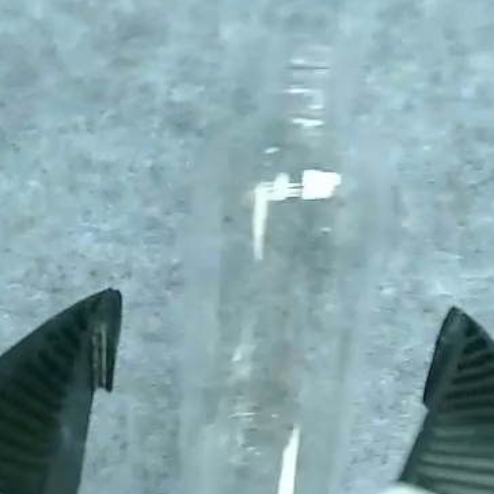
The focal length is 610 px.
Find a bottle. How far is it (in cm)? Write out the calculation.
Position in the image: (281, 247)
Endpoints: (193, 273), (363, 293)
Apparent size = sqrt((363 - 193)^2 + (293 - 273)^2) = 171 px
True size ≈ 4.5 cm
Distance from the camera = focal length * true size / apparent size = 610 * 4.5 / 171 = 16.1 cm
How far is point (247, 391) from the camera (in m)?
0.175
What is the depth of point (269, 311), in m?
0.164
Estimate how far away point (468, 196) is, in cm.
15.1
